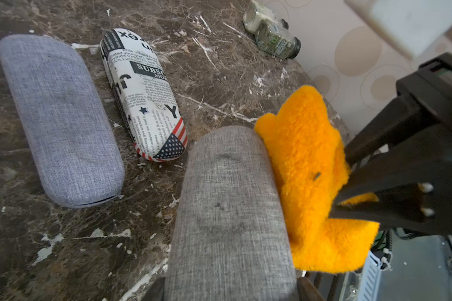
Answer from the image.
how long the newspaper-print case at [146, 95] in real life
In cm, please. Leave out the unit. 16.0
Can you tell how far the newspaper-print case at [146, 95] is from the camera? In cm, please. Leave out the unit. 21.1
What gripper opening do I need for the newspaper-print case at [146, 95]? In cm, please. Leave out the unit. 6.3
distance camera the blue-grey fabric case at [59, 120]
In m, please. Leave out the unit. 0.160
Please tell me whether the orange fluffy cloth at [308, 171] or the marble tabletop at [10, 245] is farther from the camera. marble tabletop
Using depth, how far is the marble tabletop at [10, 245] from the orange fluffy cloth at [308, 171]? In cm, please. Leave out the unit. 21.7
